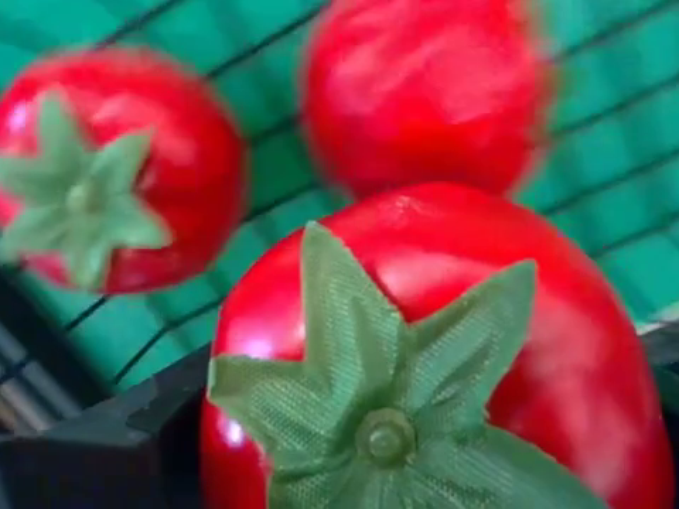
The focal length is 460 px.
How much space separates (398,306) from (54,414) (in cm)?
20.1

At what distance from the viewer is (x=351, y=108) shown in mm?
111

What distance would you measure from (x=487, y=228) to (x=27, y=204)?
0.358 feet

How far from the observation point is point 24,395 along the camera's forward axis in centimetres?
19.7

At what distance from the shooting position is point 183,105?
0.388 feet

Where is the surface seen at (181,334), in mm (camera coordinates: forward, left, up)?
(202, 68, -35)

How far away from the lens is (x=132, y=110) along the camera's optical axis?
4.42 inches

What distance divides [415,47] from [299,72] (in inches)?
2.65

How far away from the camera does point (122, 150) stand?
0.110m

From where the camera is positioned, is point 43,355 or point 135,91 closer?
point 135,91

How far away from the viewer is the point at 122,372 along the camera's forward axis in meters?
0.210

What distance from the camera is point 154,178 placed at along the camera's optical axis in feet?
0.374

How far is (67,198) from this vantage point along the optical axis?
11.4 centimetres

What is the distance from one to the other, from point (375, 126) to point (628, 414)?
0.259ft

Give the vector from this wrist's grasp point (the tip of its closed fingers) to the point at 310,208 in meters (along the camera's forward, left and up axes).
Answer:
(0.070, 0.026, 0.038)

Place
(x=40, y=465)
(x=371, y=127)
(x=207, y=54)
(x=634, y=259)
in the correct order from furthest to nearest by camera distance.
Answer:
(x=634, y=259) > (x=207, y=54) > (x=371, y=127) > (x=40, y=465)

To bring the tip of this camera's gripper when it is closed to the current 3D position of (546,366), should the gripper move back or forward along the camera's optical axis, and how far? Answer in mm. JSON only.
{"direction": "back", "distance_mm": 50}

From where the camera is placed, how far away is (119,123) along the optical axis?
4.37 inches

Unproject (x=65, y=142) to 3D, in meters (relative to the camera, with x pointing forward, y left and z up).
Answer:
(0.109, 0.064, 0.026)

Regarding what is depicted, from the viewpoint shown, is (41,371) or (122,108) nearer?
(122,108)

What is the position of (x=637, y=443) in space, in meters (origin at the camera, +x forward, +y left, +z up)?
(0.059, -0.040, -0.025)

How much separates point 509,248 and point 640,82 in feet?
0.459

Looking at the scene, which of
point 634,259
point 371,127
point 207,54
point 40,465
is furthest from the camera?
point 634,259

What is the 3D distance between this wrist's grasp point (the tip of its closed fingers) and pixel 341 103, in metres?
0.059

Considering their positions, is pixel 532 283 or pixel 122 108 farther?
pixel 122 108

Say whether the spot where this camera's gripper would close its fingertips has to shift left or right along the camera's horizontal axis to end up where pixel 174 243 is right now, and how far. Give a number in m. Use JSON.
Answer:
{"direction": "left", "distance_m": 0.057}

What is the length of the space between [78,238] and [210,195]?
3.3 cm
